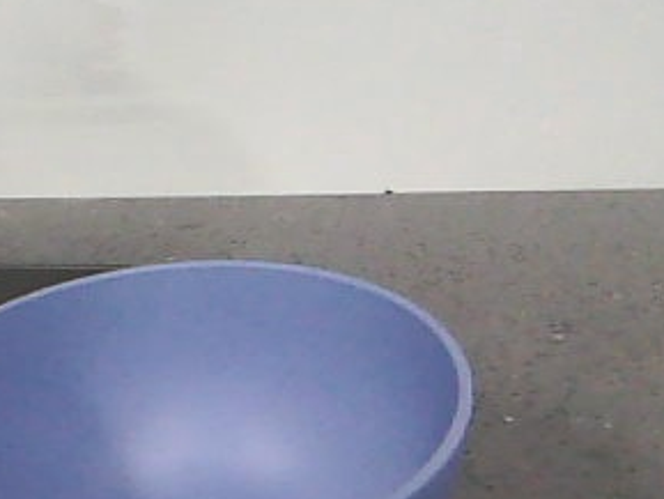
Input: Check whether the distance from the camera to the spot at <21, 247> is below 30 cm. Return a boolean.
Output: false
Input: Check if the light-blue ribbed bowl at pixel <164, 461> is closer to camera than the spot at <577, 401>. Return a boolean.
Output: true
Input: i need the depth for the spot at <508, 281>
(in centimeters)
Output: approx. 48.3 cm
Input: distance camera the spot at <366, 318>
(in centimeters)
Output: approx. 32.7 cm
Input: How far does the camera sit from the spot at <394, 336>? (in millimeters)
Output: approx. 322 mm
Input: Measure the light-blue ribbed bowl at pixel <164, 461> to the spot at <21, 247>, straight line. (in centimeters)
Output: approx. 25.5 cm
